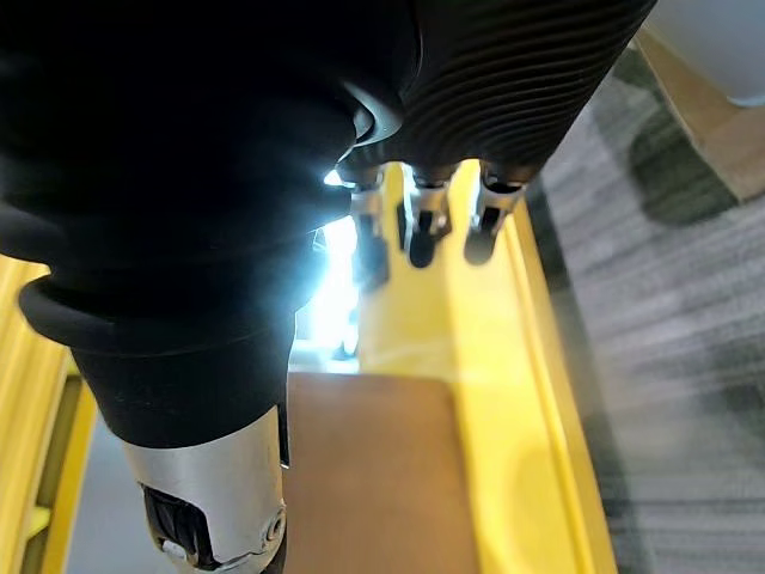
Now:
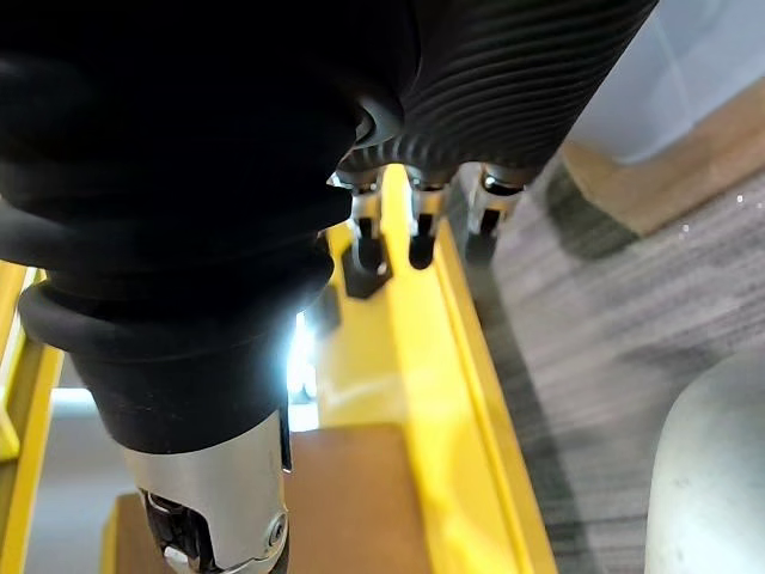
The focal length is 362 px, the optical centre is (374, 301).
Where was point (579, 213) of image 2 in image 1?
[668, 172]
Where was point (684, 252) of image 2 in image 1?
out of view
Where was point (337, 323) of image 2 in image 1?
[385, 279]
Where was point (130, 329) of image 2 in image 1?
on the gripper
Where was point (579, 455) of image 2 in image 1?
[637, 432]
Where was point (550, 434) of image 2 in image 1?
[605, 410]
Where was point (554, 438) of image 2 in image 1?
[609, 413]
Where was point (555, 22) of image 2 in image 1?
on the gripper
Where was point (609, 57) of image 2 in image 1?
on the gripper
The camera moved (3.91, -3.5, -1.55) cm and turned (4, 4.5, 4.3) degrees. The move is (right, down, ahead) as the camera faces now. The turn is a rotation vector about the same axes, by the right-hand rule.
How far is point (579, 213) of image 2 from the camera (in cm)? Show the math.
In image 1: (668, 172)
Lens distortion: small
Without the rotation = (668, 172) rotated by (-4, -4.5, -4.3) degrees = (609, 187)
Parallax in x = 609 − 579 = 30 px
Pixels from centre = 609 − 374 = 235 px
Depth = (focal length × move right − pixels from centre × move ahead) / parallax = (362 × 3.91 − 235 × (-1.55)) / 30 = (1415.42 − (-364.25)) / 30 = 1779.67 / 30 = 59.3 cm
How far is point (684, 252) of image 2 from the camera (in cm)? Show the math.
In image 1: out of view, so can't triangulate
Estimated depth ≈ 47.4 cm
